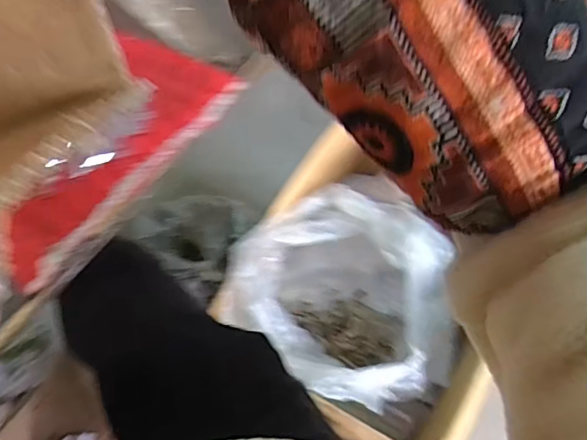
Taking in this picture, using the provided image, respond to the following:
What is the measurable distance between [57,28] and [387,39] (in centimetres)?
13.3

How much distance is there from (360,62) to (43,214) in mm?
369

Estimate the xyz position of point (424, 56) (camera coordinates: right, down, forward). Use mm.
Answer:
(48, -60, 188)

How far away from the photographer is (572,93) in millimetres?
192

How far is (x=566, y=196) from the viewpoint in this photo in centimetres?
21.3

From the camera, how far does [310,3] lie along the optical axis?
0.629 ft

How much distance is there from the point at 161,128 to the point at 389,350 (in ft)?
1.660

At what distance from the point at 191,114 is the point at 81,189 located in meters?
0.139

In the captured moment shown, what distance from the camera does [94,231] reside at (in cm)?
45.6

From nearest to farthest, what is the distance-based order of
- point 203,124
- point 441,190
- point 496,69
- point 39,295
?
point 496,69
point 441,190
point 39,295
point 203,124

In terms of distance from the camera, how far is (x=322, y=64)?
207 mm

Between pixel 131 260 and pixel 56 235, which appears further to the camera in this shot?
pixel 131 260

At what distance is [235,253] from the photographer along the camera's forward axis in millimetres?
635

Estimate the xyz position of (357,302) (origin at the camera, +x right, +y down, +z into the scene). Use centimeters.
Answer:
(10.8, 14.0, 85.4)

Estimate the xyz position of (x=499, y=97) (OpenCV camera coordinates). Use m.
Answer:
(0.076, -0.046, 0.191)

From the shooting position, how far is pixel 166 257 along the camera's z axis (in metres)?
1.046

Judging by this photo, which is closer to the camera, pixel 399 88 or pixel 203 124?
pixel 399 88

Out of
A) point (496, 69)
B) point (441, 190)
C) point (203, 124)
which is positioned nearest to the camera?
point (496, 69)

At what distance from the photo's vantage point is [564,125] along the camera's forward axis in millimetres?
195

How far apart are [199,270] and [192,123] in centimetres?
53.7

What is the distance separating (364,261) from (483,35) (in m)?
0.659

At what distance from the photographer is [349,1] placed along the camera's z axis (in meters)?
0.188
